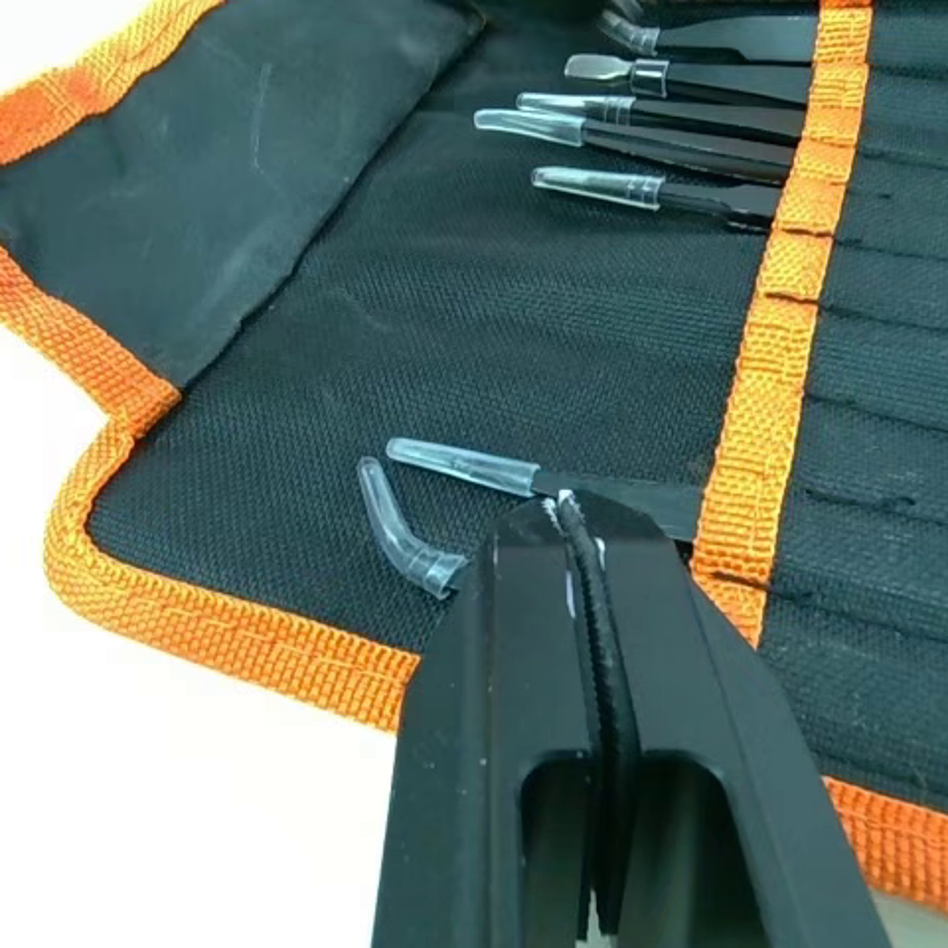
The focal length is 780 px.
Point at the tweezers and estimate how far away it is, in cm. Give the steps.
Location: (755, 38)
Edge pixels: (605, 35), (814, 39)
Size in the image = sqrt((814 - 605)^2 + (39 - 35)^2) = 209 px
Actual size: about 4.5 cm
Distance = focal length * actual size / size in the image = 780 * 4.5 / 209 = 16.8 cm
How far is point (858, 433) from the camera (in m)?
0.109
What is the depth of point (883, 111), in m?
0.151
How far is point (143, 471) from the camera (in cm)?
12.0
